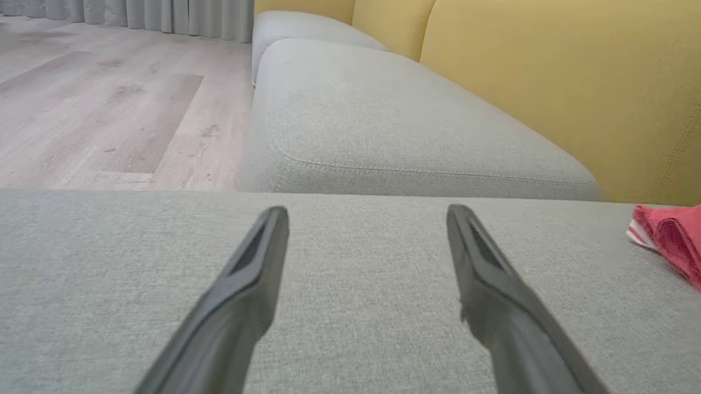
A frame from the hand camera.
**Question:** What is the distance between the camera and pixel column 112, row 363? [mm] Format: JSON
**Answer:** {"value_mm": 171}

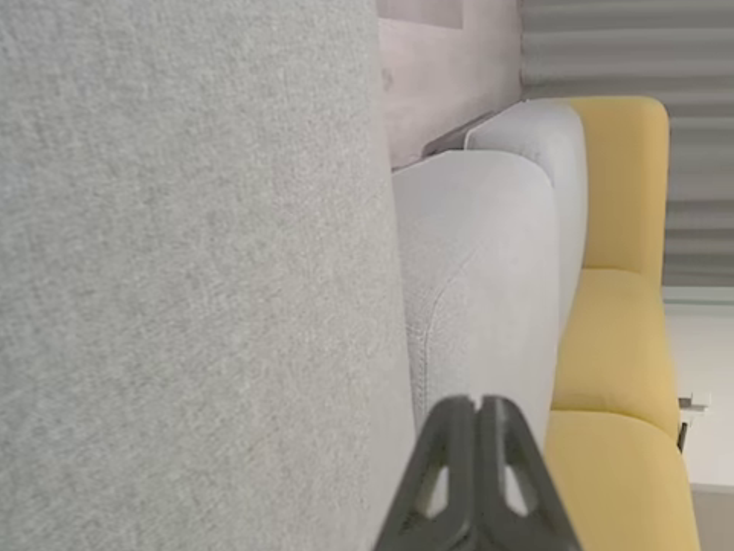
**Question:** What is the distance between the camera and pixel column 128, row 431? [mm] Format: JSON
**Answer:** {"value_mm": 167}

